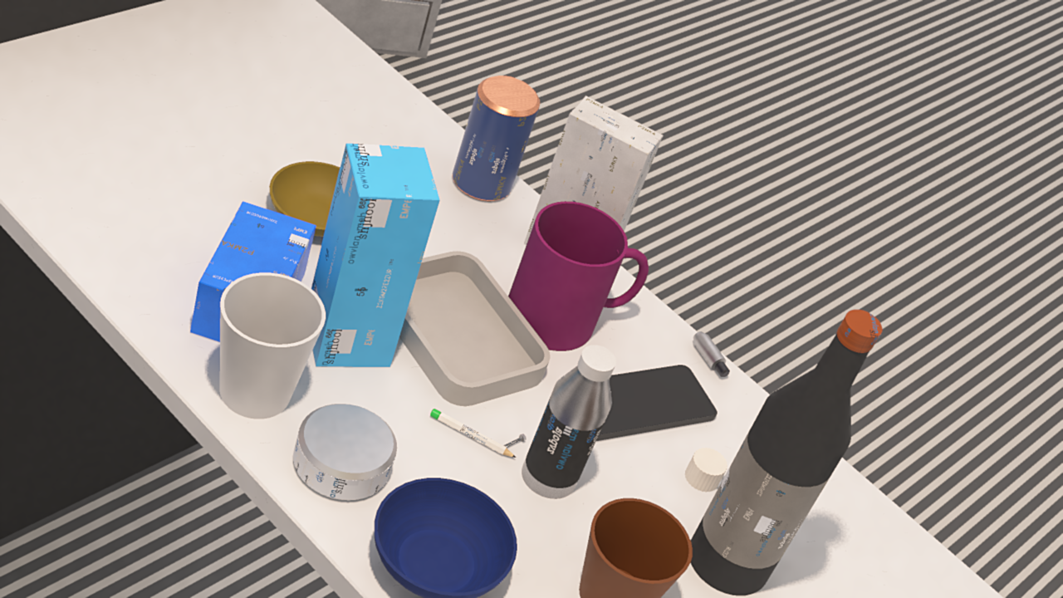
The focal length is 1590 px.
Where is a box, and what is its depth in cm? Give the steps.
Position in the image: (600, 162)
Edges: (550, 168), (635, 202)
Apparent size = √((635 − 550)² + (202 − 168)²) = 92 px
Real size ≈ 9.2 cm
Distance = focal length × real size / apparent size = 1590 × 9.2 / 92 = 159.0 cm
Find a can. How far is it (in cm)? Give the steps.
Position in the image: (345, 451)
Edges: (296, 438), (392, 465)
Apparent size = √((392 − 296)² + (465 − 438)²) = 100 px
Real size ≈ 8.4 cm
Distance = focal length × real size / apparent size = 1590 × 8.4 / 100 = 133.6 cm
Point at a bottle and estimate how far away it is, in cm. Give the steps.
Position in the image: (570, 425)
Edges: (545, 410), (599, 432)
Apparent size = √((599 − 545)² + (432 − 410)²) = 58 px
Real size ≈ 4.9 cm
Distance = focal length × real size / apparent size = 1590 × 4.9 / 58 = 134.3 cm
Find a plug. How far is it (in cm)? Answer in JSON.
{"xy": [711, 354], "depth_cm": 157.7}
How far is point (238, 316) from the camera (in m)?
1.370
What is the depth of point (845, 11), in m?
4.047
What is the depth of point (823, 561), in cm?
143.6
